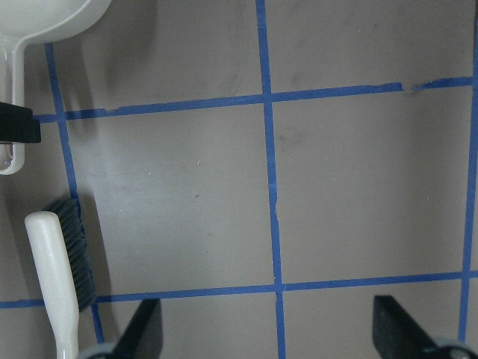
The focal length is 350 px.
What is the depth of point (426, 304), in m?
0.453
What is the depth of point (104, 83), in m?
0.401
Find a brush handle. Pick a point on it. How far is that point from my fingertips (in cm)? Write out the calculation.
Where the fingertips would meet: pixel (266, 305), depth ~ 16.0 cm
Brush handle: pixel (43, 228), depth ~ 37.7 cm
Ahead = object depth - fingertip depth = 37.7 - 16.0 = 21.7 cm
Right of the fingertips ~ -22.6 cm
Down from the fingertips ~ -0.6 cm
Straight-line distance = sqrt(ahead**2 + right**2 + down**2) = sqrt(21.7**2 + (-22.6)**2 + (-0.6)**2) = 31.3 cm
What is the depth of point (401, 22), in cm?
38.0
